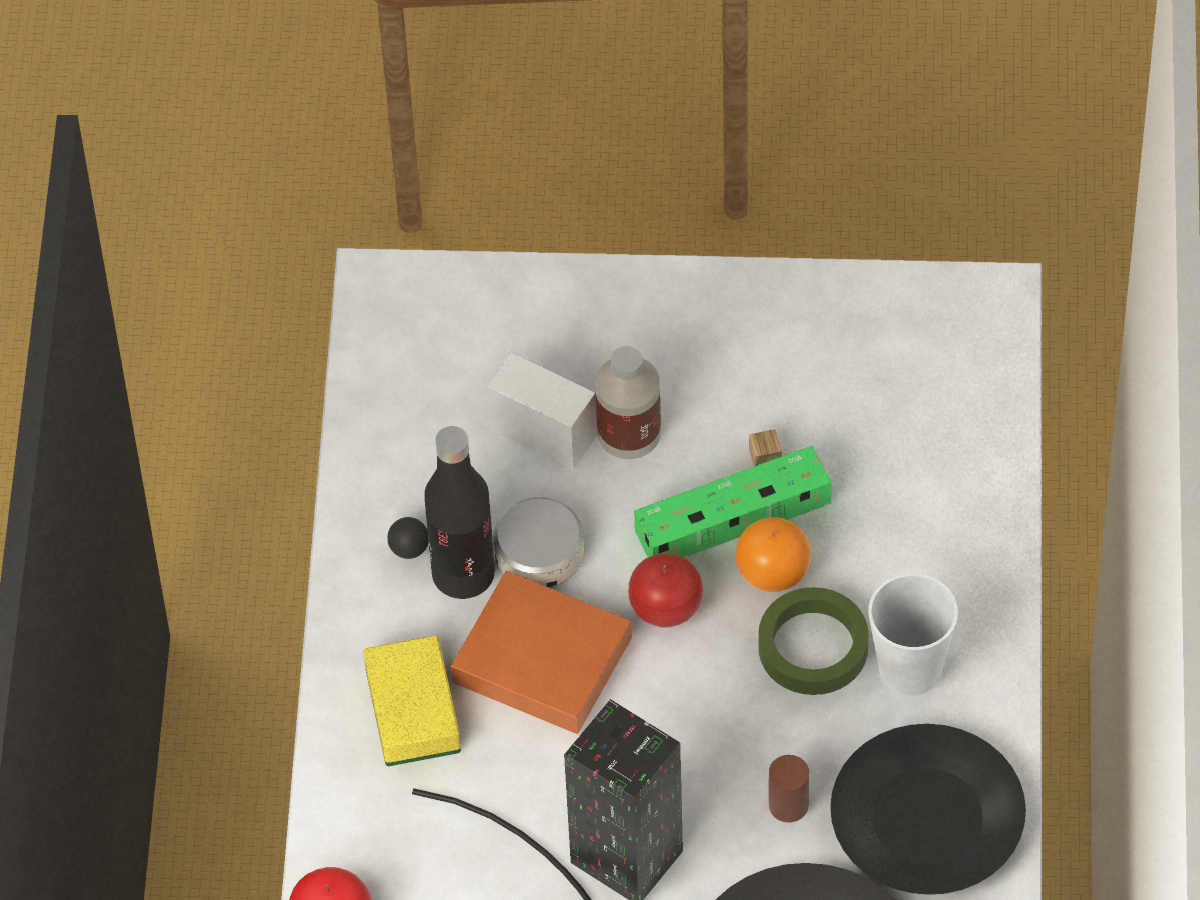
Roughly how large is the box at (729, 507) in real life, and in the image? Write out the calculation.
Physical size ≈ 19.0 cm
Opposite edges: (640, 540), (825, 473)
Apparent size = √((825 - 640)² + (540 - 473)²) = 197 px
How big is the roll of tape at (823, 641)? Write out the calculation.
Physical size ≈ 10.3 cm
Opposite edges: (758, 641), (868, 641)
Apparent size = 868 - 758 = 110 px
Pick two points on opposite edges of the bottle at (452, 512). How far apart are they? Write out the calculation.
Physical size ≈ 5.8 cm
Opposite edges: (426, 515), (489, 509)
Apparent size = √((489 - 426)² + (515 - 509)²) = 63 px
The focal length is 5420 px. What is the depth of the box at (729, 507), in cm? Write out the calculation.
Distance = focal length × physical size / apparent size = 5420 × 19.0 / 197 = 522.7 cm
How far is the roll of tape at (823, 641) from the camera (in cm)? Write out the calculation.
Distance = focal length × physical size / apparent size = 5420 × 10.3 / 110 = 507.5 cm
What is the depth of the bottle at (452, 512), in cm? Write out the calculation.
Distance = focal length × physical size / apparent size = 5420 × 5.8 / 63 = 499.0 cm
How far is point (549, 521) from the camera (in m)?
5.133
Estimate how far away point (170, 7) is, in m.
6.501
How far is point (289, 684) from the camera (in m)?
5.987
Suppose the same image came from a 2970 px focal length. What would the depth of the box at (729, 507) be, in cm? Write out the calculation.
Distance = focal length × physical size / apparent size = 2970 × 19.0 / 197 = 286.4 cm
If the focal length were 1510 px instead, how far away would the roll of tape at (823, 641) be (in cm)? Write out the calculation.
Distance = focal length × physical size / apparent size = 1510 × 10.3 / 110 = 141.4 cm
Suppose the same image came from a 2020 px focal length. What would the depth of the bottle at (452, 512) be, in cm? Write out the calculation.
Distance = focal length × physical size / apparent size = 2020 × 5.8 / 63 = 186.0 cm
